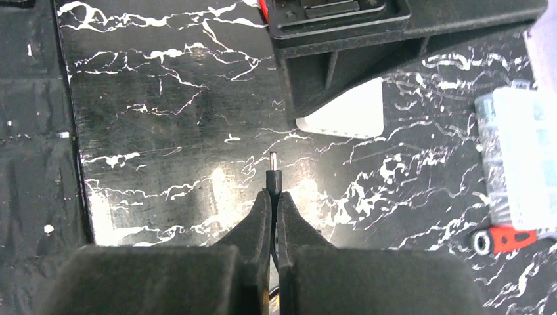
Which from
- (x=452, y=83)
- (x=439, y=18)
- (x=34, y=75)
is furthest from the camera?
(x=452, y=83)

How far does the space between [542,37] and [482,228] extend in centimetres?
38.1

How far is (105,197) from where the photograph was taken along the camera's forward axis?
24.2 centimetres

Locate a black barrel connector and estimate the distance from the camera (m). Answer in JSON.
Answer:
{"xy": [274, 176], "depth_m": 0.140}

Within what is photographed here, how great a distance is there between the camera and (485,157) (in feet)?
1.389

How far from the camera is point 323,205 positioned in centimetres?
31.7

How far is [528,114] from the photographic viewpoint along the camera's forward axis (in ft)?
1.378

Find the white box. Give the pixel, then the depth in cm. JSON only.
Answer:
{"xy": [348, 115], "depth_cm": 31.8}

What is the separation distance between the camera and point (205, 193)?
273 mm

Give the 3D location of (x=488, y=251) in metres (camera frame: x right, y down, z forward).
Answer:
(0.292, 0.126, 0.392)

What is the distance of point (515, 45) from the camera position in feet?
1.644

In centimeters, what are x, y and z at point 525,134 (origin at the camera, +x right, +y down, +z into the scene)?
(36.1, -3.8, 41.3)

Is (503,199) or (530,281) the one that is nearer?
(503,199)

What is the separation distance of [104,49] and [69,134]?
0.271 ft

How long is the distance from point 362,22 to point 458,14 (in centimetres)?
3.6

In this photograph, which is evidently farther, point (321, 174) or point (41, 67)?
point (321, 174)

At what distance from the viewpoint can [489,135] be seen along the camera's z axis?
0.416 meters

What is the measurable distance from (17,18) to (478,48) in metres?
0.594

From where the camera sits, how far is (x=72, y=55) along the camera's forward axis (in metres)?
0.246
